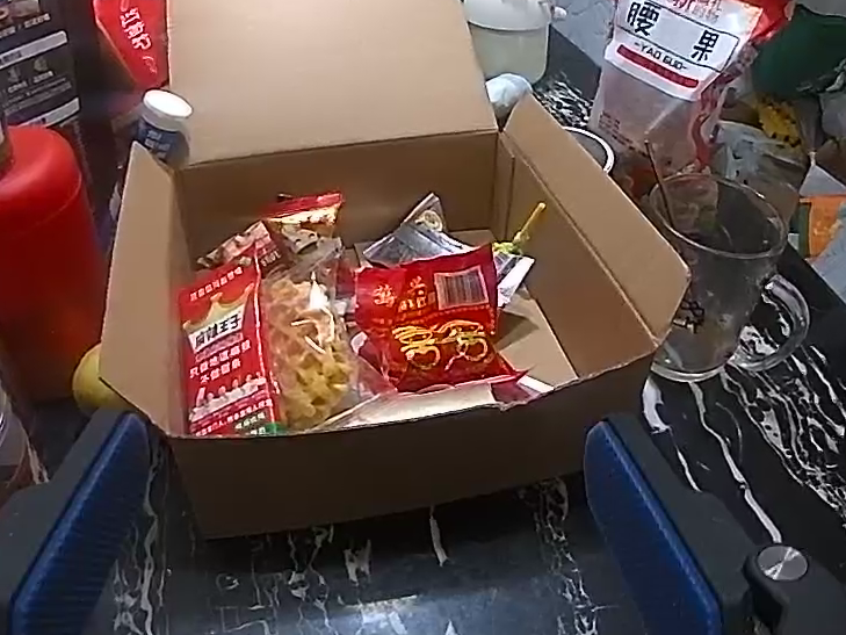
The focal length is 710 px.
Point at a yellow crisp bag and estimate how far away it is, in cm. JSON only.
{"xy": [310, 341], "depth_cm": 35.2}
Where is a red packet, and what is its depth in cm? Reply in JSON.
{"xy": [438, 318], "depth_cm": 41.8}
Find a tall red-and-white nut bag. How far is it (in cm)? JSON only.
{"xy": [681, 34], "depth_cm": 48.9}
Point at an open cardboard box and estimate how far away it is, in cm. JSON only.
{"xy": [397, 475], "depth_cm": 32.4}
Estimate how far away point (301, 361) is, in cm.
34.9
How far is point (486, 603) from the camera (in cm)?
30.5
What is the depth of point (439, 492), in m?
0.344
